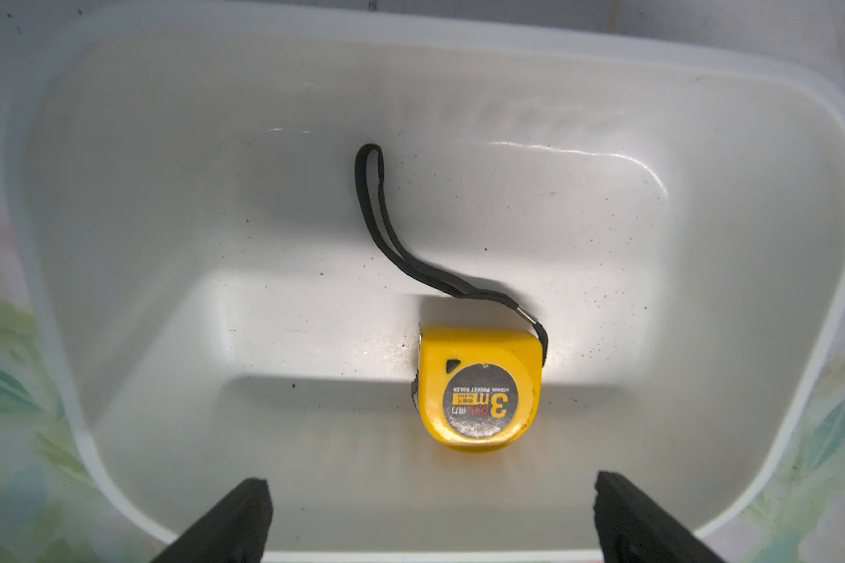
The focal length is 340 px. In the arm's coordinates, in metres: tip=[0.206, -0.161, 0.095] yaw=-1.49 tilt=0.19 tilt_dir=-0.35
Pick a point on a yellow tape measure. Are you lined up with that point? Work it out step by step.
Yellow tape measure: pixel (480, 388)
Where the gripper would land: (420, 365)
Error right in the image ≈ 0.027 m
Error up in the image ≈ -0.011 m
Image right, in the arm's axes = (cos(yaw), sin(yaw)) = (cos(-1.49), sin(-1.49)) = (0.081, -0.997)
Image up, in the arm's axes = (-sin(yaw), cos(yaw)) = (0.997, 0.081)
Move = error right * image right + error up * image up = 0.027 * (0.081, -0.997) + (-0.011) * (0.997, 0.081) = (-0.009, -0.028) m
Goal = tip + move = (0.206, -0.161) + (-0.009, -0.028) = (0.197, -0.189) m
Length of the move = sqrt((-0.009)^2 + (-0.028)^2) = 0.029 m
Lined up (within 0.02 m)? 0.029 >= 0.02, so no
